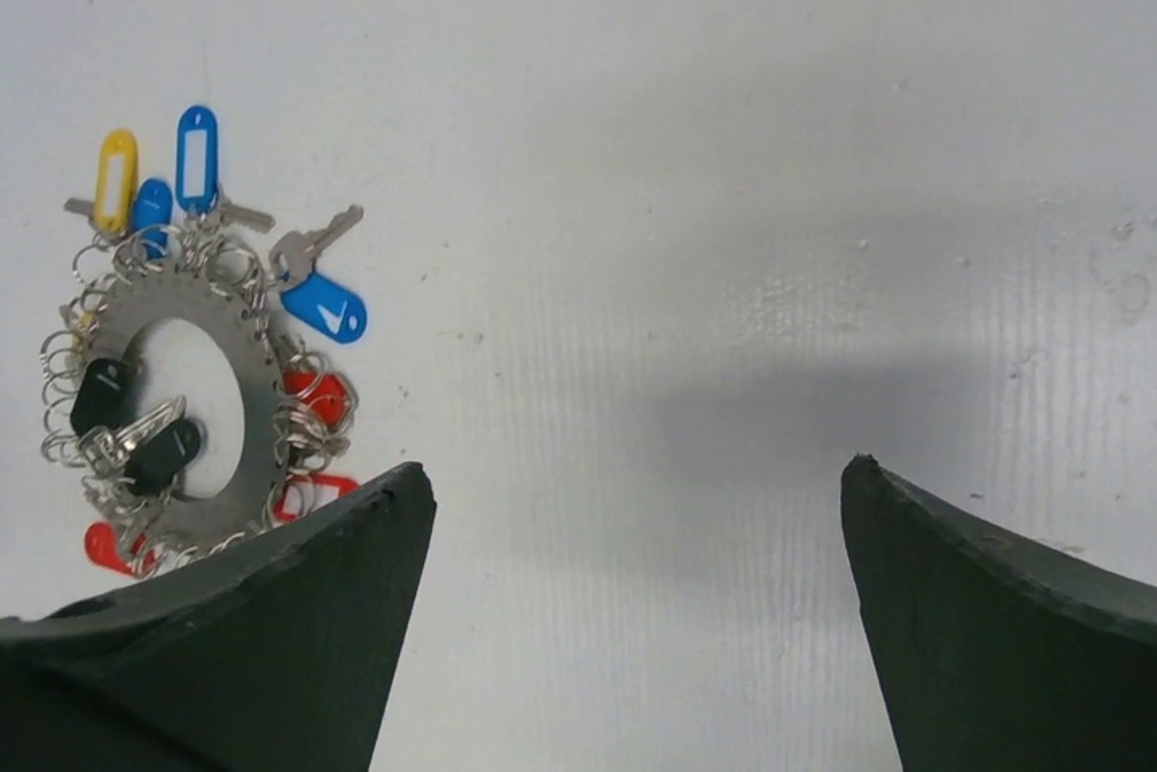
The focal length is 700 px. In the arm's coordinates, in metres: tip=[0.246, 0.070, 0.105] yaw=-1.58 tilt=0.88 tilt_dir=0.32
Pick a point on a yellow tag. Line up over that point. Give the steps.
Yellow tag: at (116, 177)
Where the gripper would land: (734, 429)
Gap right in the image ≈ -0.305 m
Gap up in the image ≈ 0.109 m
Image right, in the arm's axes = (cos(yaw), sin(yaw)) = (cos(-1.58), sin(-1.58)) = (-0.009, -1.000)
Image up, in the arm's axes = (-sin(yaw), cos(yaw)) = (1.000, -0.009)
Move = gap right × image right + gap up × image up = -0.305 × (-0.009, -1.000) + 0.109 × (1.000, -0.009) = (0.112, 0.304) m
New position = tip + move = (0.246, 0.070) + (0.112, 0.304) = (0.358, 0.374) m
Length of the move = √(0.112² + 0.304²) = 0.324 m
Lined up already (within 0.02 m)? 0.324 ≥ 0.02, so no
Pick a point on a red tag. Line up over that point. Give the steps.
Red tag: at (315, 483)
Where the gripper would land: (734, 429)
Gap right in the image ≈ -0.184 m
Gap up in the image ≈ -0.032 m
Image right, in the arm's axes = (cos(yaw), sin(yaw)) = (cos(-1.58), sin(-1.58)) = (-0.009, -1.000)
Image up, in the arm's axes = (-sin(yaw), cos(yaw)) = (1.000, -0.009)
Move = gap right × image right + gap up × image up = -0.184 × (-0.009, -1.000) + (-0.032) × (1.000, -0.009) = (-0.030, 0.184) m
New position = tip + move = (0.246, 0.070) + (-0.030, 0.184) = (0.216, 0.254) m
Length of the move = √((-0.030)² + 0.184²) = 0.186 m
Lined up already (within 0.02 m)? 0.186 ≥ 0.02, so no
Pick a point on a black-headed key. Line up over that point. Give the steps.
Black-headed key: at (169, 451)
Where the gripper would land: (734, 429)
Gap right in the image ≈ -0.267 m
Gap up in the image ≈ -0.021 m
Image right, in the arm's axes = (cos(yaw), sin(yaw)) = (cos(-1.58), sin(-1.58)) = (-0.009, -1.000)
Image up, in the arm's axes = (-sin(yaw), cos(yaw)) = (1.000, -0.009)
Move = gap right × image right + gap up × image up = -0.267 × (-0.009, -1.000) + (-0.021) × (1.000, -0.009) = (-0.019, 0.267) m
New position = tip + move = (0.246, 0.070) + (-0.019, 0.267) = (0.227, 0.337) m
Length of the move = √((-0.019)² + 0.267²) = 0.268 m
Lined up already (within 0.02 m)? 0.268 ≥ 0.02, so no
